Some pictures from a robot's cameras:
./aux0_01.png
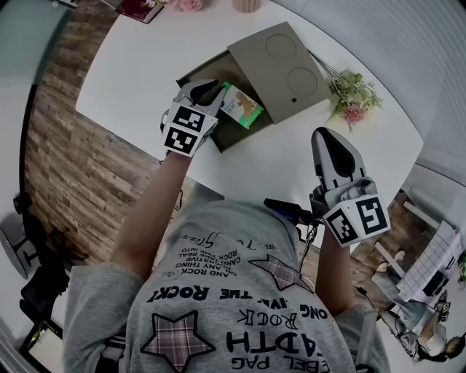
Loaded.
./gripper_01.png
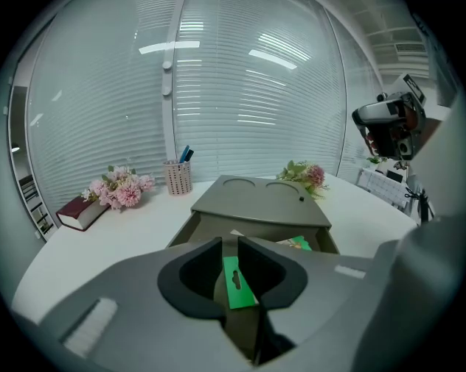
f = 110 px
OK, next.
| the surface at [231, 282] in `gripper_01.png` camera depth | 10.7 centimetres |
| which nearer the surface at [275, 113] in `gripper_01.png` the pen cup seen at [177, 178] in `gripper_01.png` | The pen cup seen at [177, 178] in `gripper_01.png` |
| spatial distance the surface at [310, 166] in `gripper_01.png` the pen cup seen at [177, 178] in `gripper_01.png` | 40.1 centimetres |
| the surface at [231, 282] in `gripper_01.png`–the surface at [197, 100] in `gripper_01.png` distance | 48.8 centimetres |
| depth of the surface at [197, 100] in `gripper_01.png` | 32.2 centimetres |
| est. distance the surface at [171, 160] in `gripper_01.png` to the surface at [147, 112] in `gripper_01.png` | 19.8 centimetres |
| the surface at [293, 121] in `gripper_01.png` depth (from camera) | 45.5 centimetres |
